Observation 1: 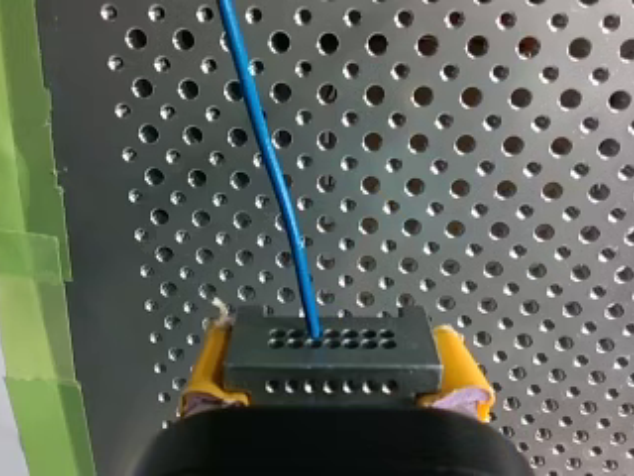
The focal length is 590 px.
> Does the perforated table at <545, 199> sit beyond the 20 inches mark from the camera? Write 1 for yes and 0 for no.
0
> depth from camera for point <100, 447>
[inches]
14.0 inches
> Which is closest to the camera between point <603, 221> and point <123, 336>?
point <603, 221>
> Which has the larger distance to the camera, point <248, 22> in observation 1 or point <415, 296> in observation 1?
point <415, 296> in observation 1
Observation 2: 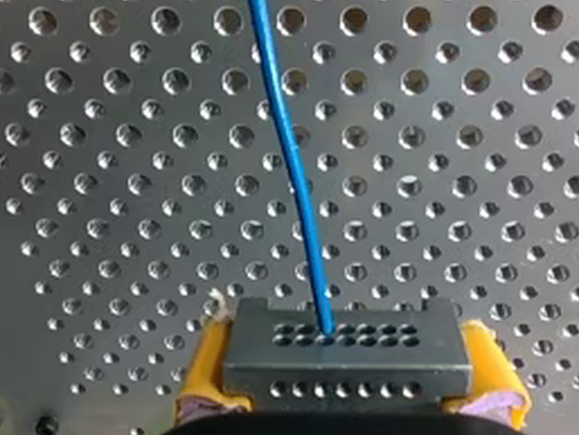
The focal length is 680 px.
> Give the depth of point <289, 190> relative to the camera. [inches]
10.0 inches
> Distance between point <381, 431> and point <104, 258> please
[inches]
8.5 inches
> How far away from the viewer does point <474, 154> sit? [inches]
9.3 inches
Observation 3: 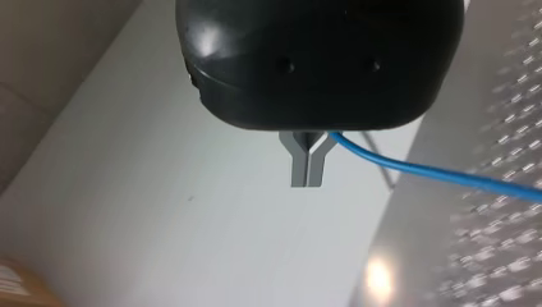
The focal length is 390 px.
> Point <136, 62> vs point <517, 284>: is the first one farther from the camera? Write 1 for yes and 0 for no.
1
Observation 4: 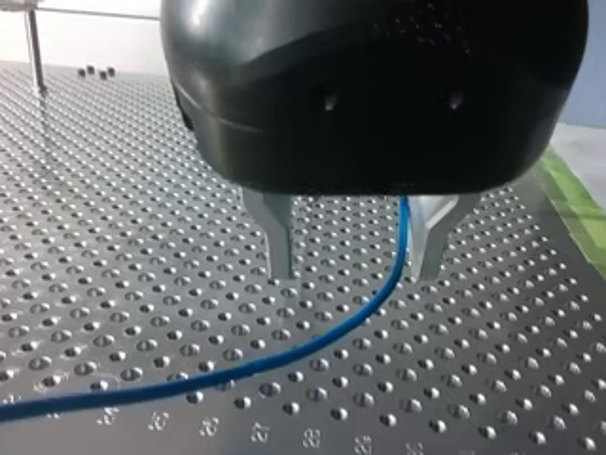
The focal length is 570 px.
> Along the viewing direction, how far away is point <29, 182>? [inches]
16.9 inches
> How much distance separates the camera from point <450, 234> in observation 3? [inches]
10.9 inches
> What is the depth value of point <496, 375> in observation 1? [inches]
12.2 inches
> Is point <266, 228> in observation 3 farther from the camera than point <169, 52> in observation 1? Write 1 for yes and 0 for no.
1
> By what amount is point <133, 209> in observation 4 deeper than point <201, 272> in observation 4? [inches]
2.8 inches
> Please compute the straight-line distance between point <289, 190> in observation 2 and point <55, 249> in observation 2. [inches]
3.9 inches
